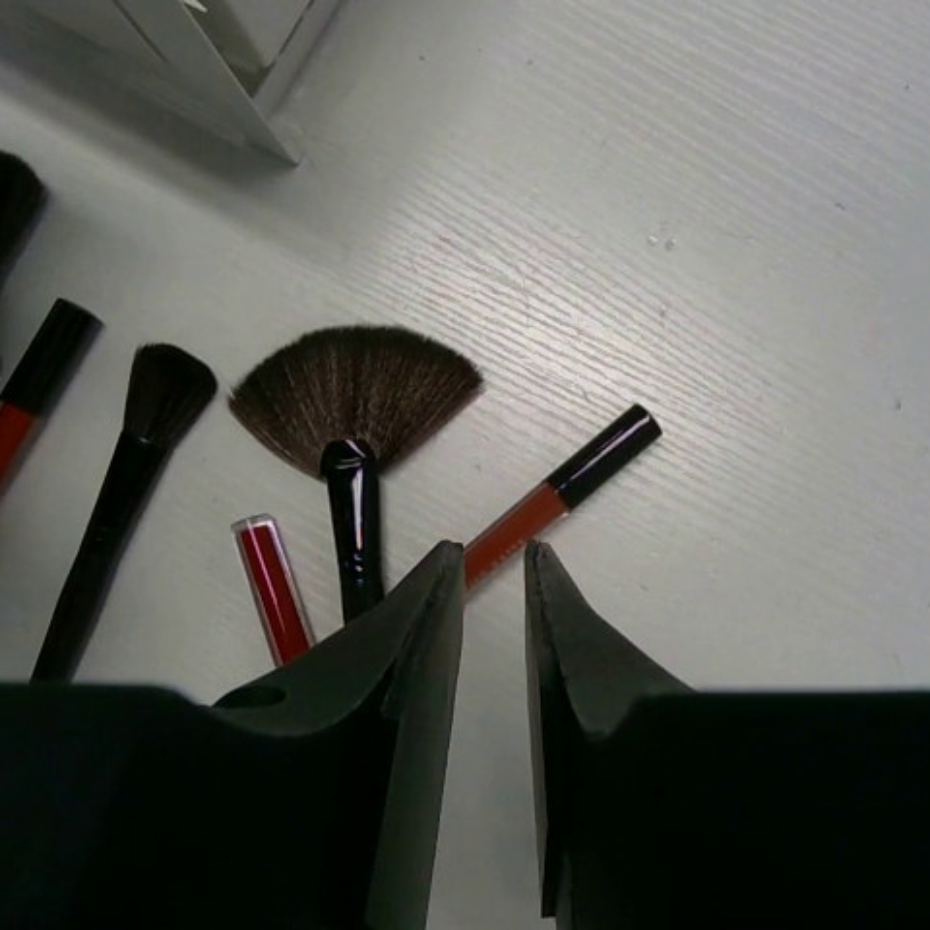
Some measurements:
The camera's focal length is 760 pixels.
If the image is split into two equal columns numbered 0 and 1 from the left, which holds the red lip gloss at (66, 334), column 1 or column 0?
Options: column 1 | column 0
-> column 0
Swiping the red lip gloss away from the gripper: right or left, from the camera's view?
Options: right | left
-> left
